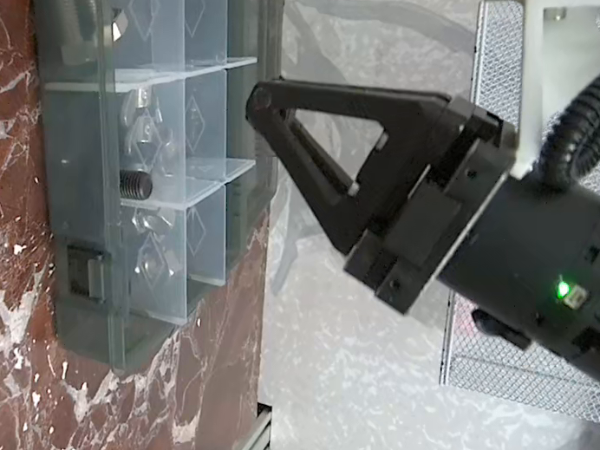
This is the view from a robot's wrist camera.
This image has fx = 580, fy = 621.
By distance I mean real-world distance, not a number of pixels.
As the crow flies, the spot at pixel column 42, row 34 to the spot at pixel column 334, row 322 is 569 millimetres.
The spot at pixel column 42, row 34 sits 268 millimetres from the camera.
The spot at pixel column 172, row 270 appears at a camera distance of 356 millimetres.
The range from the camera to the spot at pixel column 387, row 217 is 253 millimetres.
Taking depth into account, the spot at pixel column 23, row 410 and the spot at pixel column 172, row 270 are 116 millimetres apart.
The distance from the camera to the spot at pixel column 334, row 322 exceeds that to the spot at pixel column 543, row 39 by 536 millimetres.
